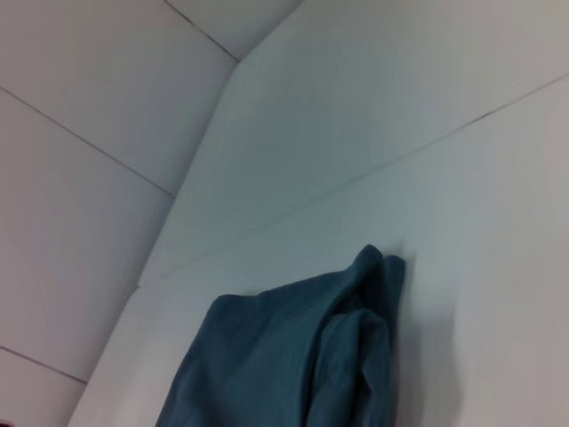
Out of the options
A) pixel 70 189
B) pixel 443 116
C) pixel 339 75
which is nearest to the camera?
pixel 443 116

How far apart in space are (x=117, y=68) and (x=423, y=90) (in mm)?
752

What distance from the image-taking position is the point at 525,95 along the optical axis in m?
0.406

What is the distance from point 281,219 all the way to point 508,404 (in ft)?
1.242

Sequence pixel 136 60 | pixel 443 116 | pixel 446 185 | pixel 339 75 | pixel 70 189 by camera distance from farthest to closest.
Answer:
pixel 136 60 → pixel 70 189 → pixel 339 75 → pixel 443 116 → pixel 446 185

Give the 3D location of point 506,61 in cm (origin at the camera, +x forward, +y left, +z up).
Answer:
(44.8, -17.9, 12.7)

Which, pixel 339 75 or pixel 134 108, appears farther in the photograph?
pixel 134 108

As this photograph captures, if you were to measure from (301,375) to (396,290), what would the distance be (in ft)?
0.342

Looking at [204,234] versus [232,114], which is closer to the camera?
[204,234]

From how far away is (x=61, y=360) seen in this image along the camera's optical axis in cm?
88.9

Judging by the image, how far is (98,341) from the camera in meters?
0.932

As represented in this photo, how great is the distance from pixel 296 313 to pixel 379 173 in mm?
154

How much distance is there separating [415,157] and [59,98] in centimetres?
76.2

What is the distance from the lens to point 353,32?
777 millimetres

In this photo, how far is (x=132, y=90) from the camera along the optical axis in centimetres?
110.0

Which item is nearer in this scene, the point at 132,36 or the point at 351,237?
the point at 351,237

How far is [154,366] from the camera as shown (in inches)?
27.06

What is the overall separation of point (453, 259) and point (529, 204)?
60mm

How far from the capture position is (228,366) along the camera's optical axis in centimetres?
46.7

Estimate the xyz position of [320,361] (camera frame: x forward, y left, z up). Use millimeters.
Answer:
(340, -19, -92)

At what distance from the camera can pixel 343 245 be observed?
1.612 feet

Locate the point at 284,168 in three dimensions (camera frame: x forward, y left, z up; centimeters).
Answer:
(70.7, 0.7, 6.2)

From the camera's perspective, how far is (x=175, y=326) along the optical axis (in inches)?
27.64
